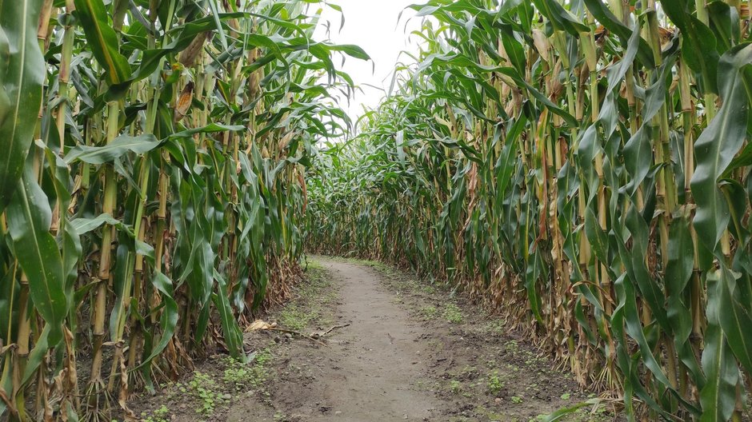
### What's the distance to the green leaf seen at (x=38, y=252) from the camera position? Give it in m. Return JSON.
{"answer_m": 1.56}

